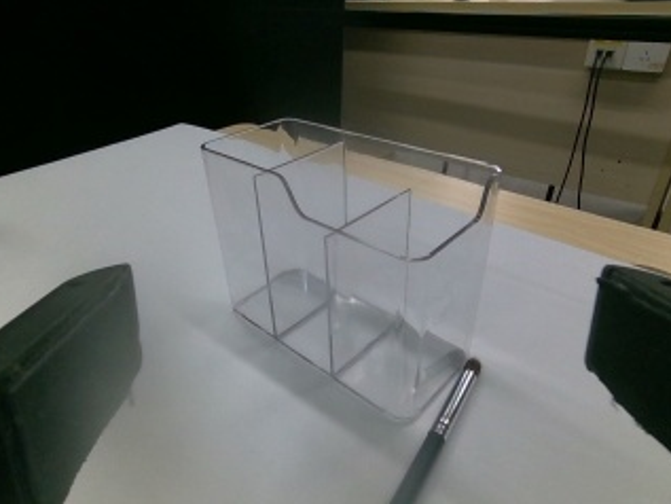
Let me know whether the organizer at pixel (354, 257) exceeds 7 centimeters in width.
Yep.
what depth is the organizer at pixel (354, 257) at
Approx. 0.171 meters.
